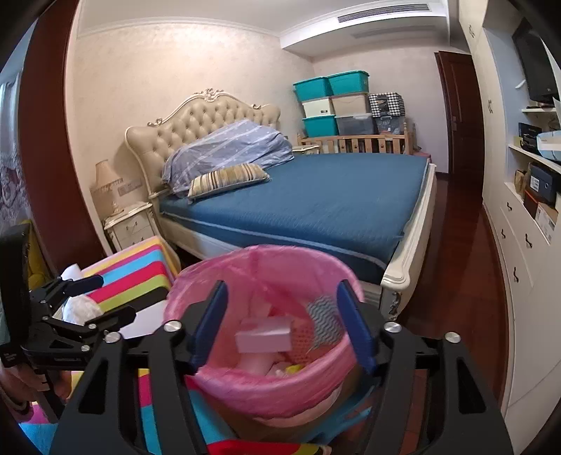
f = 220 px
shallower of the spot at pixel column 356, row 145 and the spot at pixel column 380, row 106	The spot at pixel column 380, row 106.
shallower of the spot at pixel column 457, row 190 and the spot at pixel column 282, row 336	The spot at pixel column 282, row 336.
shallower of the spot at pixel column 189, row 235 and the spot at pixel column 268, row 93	The spot at pixel column 189, row 235.
